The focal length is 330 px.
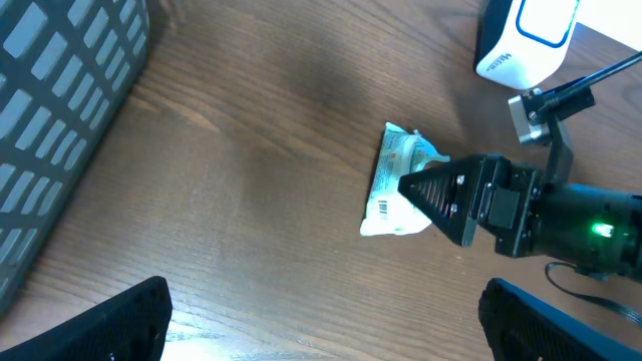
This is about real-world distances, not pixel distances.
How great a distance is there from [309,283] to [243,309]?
68mm

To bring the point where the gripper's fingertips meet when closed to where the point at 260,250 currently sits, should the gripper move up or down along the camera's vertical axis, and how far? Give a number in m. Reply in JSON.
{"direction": "down", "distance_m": 0.034}

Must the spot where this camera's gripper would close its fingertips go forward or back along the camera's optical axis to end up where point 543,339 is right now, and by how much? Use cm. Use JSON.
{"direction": "back", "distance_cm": 2.6}

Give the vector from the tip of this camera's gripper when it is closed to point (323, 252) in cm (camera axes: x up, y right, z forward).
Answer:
(-3.9, 0.1, 24.1)

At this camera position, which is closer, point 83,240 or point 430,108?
point 83,240

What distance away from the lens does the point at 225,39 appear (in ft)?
1.162

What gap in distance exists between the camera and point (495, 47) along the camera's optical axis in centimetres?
38.2

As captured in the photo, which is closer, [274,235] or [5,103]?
[5,103]

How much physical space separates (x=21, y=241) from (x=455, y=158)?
0.417 meters

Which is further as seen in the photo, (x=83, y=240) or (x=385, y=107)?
(x=385, y=107)

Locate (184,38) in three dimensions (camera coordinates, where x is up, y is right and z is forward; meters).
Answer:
(0.152, -0.148, 0.344)

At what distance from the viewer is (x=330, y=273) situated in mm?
334

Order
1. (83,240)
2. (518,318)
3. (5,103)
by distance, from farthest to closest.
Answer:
1. (83,240)
2. (5,103)
3. (518,318)

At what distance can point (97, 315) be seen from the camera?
7.2 cm

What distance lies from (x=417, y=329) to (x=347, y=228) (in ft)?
0.430

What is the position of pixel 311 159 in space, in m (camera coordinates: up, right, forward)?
(0.023, -0.013, 0.352)

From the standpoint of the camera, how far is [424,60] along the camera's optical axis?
1.351 ft

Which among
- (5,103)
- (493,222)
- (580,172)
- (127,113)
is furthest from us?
(580,172)

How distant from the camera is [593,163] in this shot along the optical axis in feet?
1.466

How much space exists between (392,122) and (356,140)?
0.052 m

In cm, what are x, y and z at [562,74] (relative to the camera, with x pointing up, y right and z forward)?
(15.4, 34.4, 46.4)

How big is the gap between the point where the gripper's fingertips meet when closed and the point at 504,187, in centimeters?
18.2

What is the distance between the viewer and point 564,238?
210 millimetres

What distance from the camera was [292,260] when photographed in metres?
0.327

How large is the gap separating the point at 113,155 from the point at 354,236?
0.817ft

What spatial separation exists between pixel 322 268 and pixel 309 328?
59mm

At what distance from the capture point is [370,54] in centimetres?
39.4
